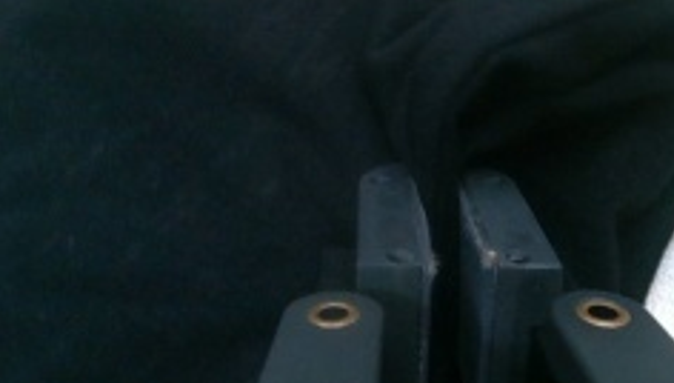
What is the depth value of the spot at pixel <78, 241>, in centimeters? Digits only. 11.8
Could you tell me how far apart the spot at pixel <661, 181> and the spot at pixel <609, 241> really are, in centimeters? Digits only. 1.3
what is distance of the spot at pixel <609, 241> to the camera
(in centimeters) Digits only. 9.4
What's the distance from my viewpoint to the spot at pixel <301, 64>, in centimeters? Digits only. 12.8
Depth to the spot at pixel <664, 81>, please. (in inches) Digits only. 3.8
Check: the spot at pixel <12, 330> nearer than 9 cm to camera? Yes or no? no
